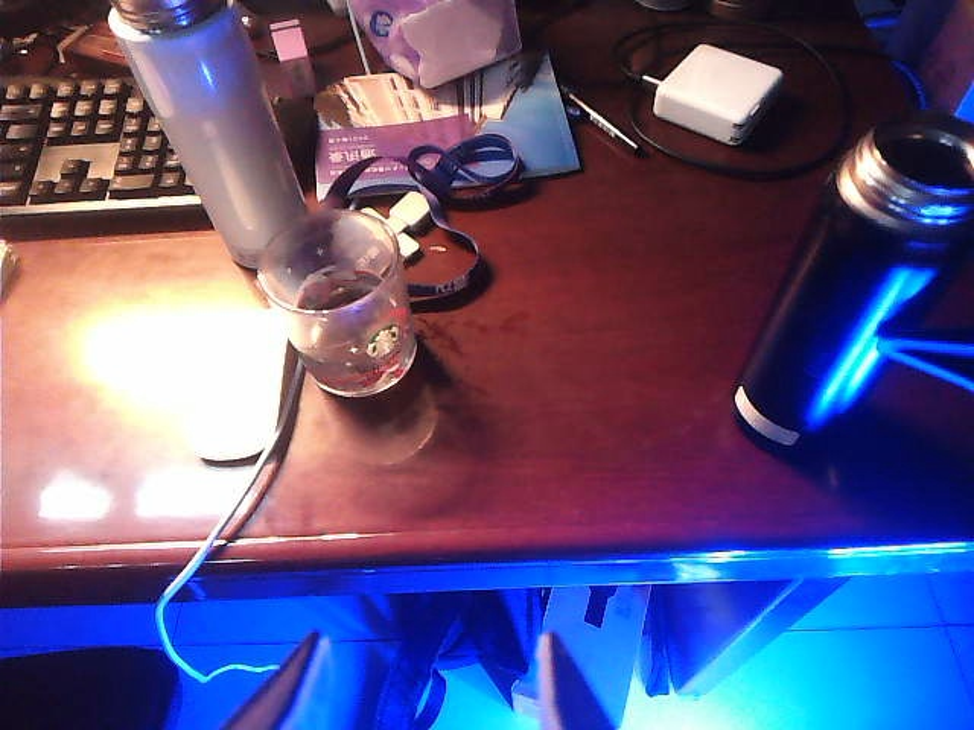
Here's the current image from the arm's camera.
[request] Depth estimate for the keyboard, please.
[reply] approximately 549 millimetres
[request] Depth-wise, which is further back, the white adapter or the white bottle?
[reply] the white adapter
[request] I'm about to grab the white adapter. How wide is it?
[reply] approximately 82 millimetres
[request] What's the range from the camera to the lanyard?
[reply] approximately 542 millimetres
